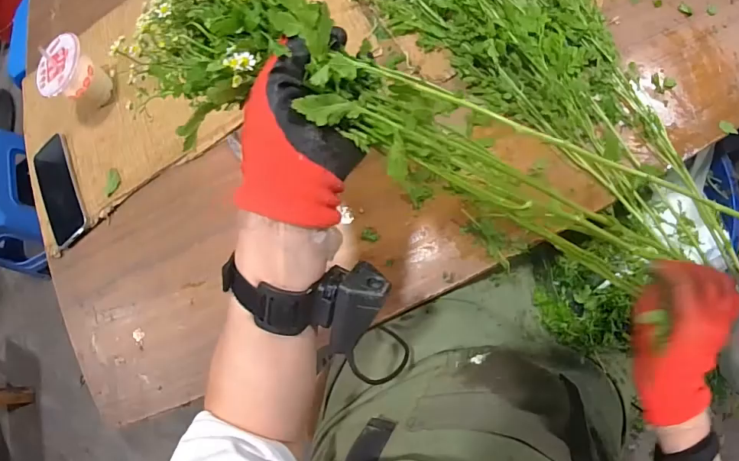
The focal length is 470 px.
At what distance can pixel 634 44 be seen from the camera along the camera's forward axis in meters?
0.53

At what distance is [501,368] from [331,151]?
1.100 ft

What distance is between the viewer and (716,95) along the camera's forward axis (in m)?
0.50

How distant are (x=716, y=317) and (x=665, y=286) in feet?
0.19

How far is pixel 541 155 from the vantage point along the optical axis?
53.3cm

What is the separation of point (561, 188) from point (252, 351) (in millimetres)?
403

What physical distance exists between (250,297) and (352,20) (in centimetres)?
41.5

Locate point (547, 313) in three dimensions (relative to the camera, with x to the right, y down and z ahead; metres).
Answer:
(0.265, 0.132, 0.672)

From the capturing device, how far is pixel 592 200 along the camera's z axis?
523 millimetres

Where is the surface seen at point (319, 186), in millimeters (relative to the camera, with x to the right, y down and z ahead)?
(-30, -26, 282)

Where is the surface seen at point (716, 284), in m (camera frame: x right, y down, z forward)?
(0.278, 0.055, 0.307)

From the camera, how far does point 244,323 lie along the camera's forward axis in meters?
0.31

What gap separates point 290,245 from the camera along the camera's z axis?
290 mm

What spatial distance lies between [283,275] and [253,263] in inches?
0.84

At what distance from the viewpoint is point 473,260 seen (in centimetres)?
53.0

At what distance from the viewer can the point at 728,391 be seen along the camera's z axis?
1.07 meters

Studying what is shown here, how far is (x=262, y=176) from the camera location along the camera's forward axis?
0.902 ft

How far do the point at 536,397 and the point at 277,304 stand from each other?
1.044 ft
